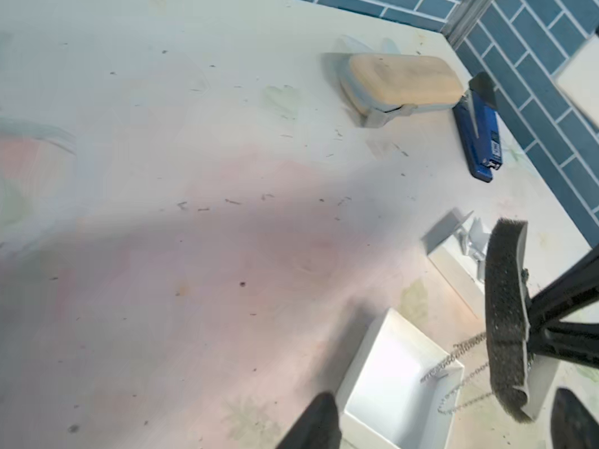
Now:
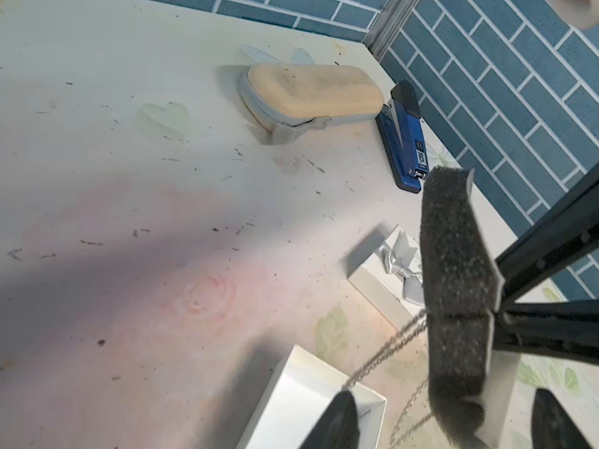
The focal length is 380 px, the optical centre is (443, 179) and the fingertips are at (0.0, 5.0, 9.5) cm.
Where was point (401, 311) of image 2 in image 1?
[474, 291]
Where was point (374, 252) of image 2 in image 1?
[452, 234]
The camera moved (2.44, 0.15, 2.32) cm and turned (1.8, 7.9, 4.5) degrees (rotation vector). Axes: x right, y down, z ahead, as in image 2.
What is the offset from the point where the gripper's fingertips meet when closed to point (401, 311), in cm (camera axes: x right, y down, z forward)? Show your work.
Match in image 1: (474, 291)
Lens distortion: small
With the camera's turn undone = (474, 291) rotated by (-1.8, -7.9, -4.5) degrees = (431, 303)
Disparity in x = 431 − 401 = 30 px
Pixels from centre = 431 − 443 = -12 px
Depth = (focal length × move right − pixels from centre × move ahead) / disparity = (380 × 2.44 − (-12) × 2.32) / 30 = (927.2 − (-27.84)) / 30 = 955.04 / 30 = 31.8 cm
Right of the camera ≈ -3.5 cm
Down from the camera ≈ 10.3 cm
Offset = (right, down, depth) − fingertips = (-3.5, 10.3, 31.8) − (0.0, 5.0, 9.5) = (-3.5, 5.3, 22.3) cm
Between the fingers? no
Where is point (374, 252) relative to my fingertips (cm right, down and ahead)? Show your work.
Match in image 1: (452, 234)
Lens distortion: small
With the camera's turn undone = (452, 234) rotated by (-1.8, -7.9, -4.5) degrees = (404, 248)
Disparity in x = 404 − 374 = 30 px
Pixels from centre = 404 − 443 = -39 px
Depth = (focal length × move right − pixels from centre × move ahead) / disparity = (380 × 2.44 − (-39) × 2.32) / 30 = (927.2 − (-90.48)) / 30 = 1017.68 / 30 = 33.9 cm
Right of the camera ≈ -6.1 cm
Down from the camera ≈ 6.1 cm
Offset = (right, down, depth) − fingertips = (-6.1, 6.1, 33.9) − (0.0, 5.0, 9.5) = (-6.1, 1.1, 24.4) cm
Between the fingers? no
